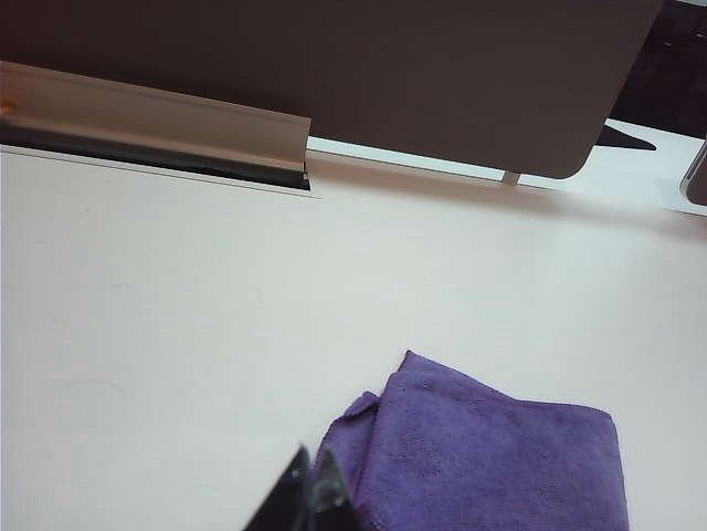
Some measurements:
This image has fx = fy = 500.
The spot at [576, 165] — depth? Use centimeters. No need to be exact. 74 centimeters
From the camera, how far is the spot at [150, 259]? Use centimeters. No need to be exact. 38 centimeters
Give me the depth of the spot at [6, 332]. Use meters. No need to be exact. 0.29 meters
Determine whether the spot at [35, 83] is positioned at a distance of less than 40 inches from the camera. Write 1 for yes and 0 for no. 1
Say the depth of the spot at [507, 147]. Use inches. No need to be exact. 28 inches
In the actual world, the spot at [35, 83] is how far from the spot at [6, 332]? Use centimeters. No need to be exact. 39 centimeters
